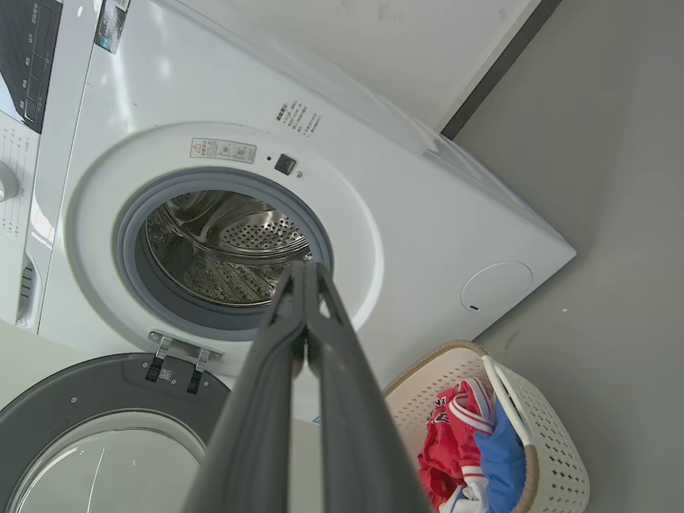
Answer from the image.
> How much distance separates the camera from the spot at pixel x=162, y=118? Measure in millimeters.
378 millimeters
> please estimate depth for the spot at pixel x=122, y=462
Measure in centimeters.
50 centimeters
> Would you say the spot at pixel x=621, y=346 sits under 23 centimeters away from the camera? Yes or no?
No
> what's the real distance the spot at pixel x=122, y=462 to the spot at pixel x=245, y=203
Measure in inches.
23 inches
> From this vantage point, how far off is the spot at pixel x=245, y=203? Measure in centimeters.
88 centimeters
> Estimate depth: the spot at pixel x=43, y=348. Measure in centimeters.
111 centimeters
